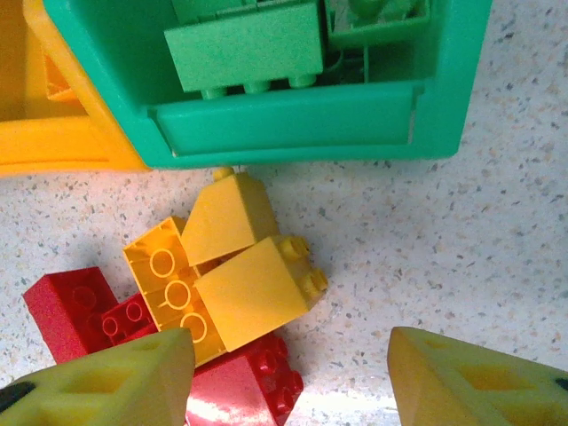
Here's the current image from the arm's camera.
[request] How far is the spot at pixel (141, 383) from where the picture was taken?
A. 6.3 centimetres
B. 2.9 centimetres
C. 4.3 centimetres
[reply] A. 6.3 centimetres
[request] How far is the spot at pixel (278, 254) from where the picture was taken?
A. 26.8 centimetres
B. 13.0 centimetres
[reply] B. 13.0 centimetres
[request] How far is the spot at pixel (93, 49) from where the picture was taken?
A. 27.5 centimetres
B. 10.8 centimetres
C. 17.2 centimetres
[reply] B. 10.8 centimetres
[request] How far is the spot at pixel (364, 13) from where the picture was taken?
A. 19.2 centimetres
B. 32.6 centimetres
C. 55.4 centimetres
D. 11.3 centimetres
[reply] D. 11.3 centimetres
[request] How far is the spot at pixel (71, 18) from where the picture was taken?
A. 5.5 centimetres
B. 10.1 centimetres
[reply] B. 10.1 centimetres
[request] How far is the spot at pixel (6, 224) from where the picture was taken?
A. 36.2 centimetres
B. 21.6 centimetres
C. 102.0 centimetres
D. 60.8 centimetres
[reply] B. 21.6 centimetres
